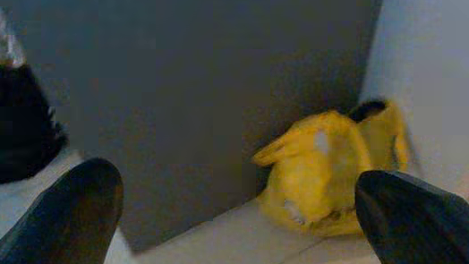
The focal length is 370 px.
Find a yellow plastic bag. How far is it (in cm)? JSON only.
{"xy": [319, 158], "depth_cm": 80.1}
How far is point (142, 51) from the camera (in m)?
0.578
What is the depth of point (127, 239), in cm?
86.4
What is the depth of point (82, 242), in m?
0.076
